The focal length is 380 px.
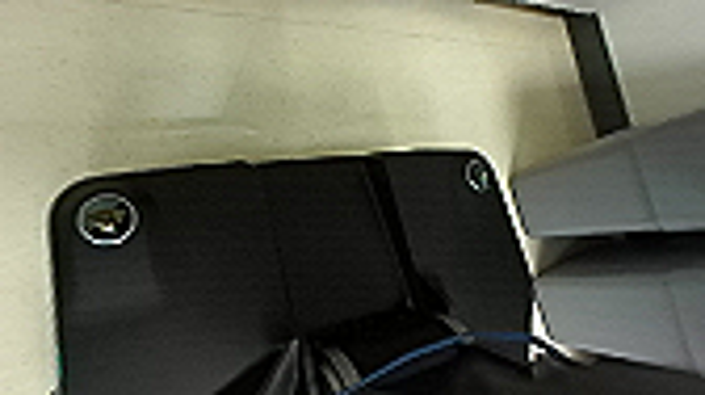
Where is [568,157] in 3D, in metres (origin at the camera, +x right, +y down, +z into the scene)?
(0.565, -0.105, 0.993)

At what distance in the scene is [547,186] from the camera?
1.019 metres

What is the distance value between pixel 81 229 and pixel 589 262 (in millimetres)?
1201

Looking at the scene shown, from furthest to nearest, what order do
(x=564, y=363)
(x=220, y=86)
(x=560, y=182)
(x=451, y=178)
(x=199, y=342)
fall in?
(x=560, y=182), (x=220, y=86), (x=451, y=178), (x=199, y=342), (x=564, y=363)

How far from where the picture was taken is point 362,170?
615 mm

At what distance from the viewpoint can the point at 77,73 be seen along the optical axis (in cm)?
69.2

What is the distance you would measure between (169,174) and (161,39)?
460mm

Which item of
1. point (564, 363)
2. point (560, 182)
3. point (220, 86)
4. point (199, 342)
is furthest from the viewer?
point (560, 182)

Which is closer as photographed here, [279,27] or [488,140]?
[279,27]

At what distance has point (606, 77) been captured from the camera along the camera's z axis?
4.493 feet

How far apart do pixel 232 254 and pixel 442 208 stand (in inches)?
12.86

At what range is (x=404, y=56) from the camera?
1052 mm

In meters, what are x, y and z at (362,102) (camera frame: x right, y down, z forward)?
(0.027, -0.239, 0.960)

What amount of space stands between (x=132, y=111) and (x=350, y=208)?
0.470 metres

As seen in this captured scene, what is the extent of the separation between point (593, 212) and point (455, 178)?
517mm

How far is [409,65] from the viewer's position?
3.457 feet

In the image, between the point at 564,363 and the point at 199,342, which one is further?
the point at 199,342

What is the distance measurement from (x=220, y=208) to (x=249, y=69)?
483 mm

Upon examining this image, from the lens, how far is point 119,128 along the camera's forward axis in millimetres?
702

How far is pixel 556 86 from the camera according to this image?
1.349 meters

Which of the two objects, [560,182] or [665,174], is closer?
[665,174]

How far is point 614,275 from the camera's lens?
0.943 metres

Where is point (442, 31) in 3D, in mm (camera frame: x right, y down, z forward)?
(271, -499, 1141)
